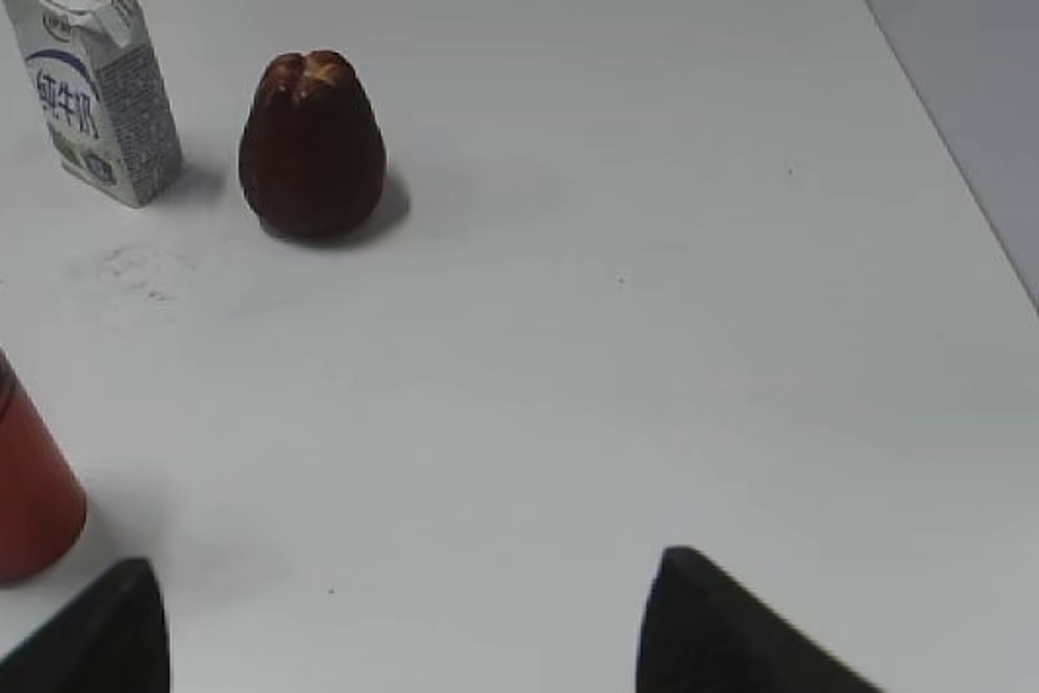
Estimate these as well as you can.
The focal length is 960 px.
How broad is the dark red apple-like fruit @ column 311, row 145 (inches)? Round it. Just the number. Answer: 3
